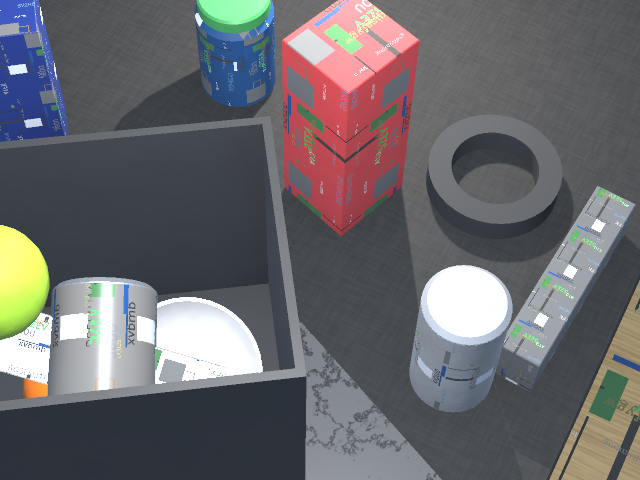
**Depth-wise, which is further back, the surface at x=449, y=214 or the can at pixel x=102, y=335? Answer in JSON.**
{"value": "surface at x=449, y=214"}

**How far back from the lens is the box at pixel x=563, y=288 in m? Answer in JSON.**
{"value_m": 1.004}

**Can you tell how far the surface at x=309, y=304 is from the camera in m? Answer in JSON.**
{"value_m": 1.046}

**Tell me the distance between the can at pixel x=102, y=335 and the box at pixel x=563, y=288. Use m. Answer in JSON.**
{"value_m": 0.373}

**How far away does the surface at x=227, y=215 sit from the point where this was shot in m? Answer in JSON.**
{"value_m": 0.958}

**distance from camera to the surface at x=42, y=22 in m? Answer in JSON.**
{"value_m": 1.036}

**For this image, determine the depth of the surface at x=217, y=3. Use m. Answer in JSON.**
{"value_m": 1.068}

